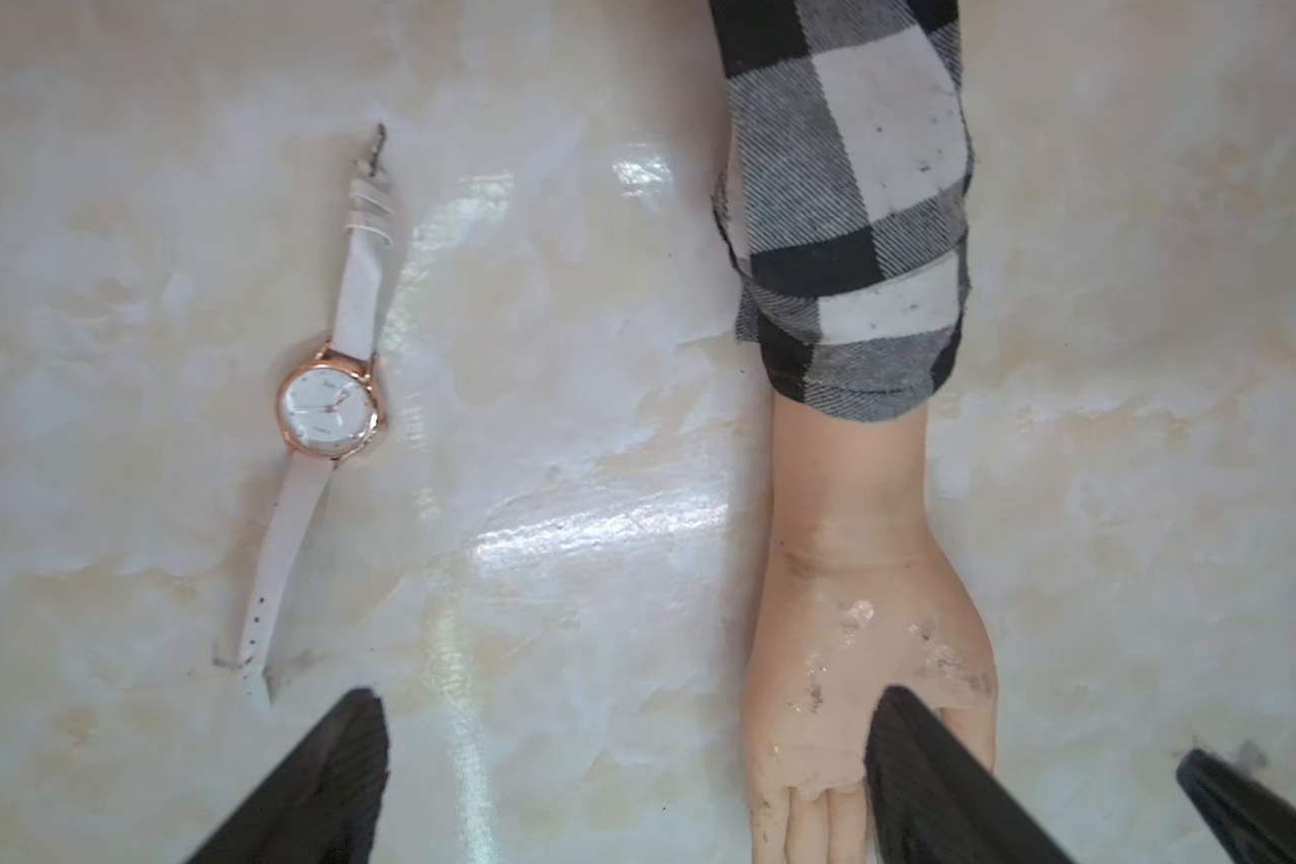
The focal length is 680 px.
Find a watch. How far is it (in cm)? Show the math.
Pixel: (328, 393)
Opposite edges: (275, 405), (385, 423)
Span in the image = sqrt((385 - 275)**2 + (423 - 405)**2) = 111 px
Actual span ~ 3.2 cm
Depth = focal length * actual span / span in the image = 680 * 3.2 / 111 = 19.6 cm
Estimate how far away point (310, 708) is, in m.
0.233
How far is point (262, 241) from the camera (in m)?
0.192
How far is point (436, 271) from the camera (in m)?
0.200
